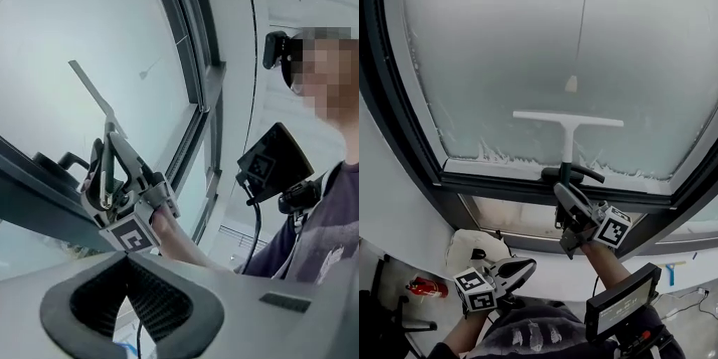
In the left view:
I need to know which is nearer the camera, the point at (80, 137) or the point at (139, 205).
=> the point at (139, 205)
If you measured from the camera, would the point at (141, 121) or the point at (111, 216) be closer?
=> the point at (111, 216)
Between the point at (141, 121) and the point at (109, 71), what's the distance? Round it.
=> roughly 20 cm
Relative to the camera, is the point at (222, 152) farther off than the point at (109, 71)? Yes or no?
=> yes
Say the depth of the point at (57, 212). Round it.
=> roughly 21 cm
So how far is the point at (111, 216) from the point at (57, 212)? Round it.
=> roughly 13 cm
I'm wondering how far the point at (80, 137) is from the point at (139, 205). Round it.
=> roughly 23 cm
